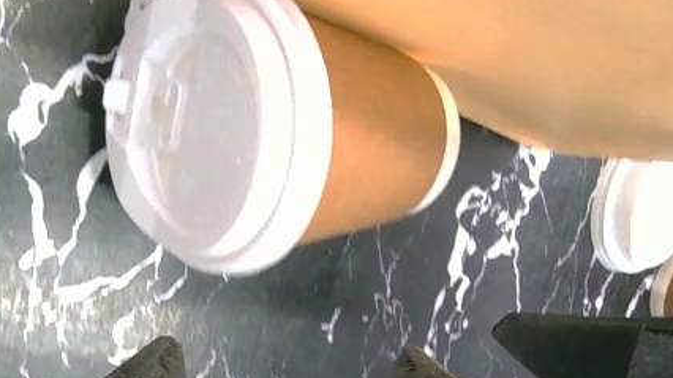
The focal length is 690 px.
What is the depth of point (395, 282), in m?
0.336
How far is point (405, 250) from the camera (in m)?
0.334
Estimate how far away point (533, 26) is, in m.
0.183
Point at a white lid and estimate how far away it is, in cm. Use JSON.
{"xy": [645, 195], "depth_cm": 40.2}
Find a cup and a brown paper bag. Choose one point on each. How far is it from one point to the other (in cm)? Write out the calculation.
Cup: pixel (281, 127), depth ≈ 17.6 cm
Brown paper bag: pixel (518, 0), depth ≈ 17.3 cm
Gap in the image plane ≈ 6.8 cm
Depth gap = 17.6 − 17.3 = 0.3 cm
Total distance = √(gap in the image plane² + depth gap²) = √(6.8² + 0.3²) = 6.8 cm
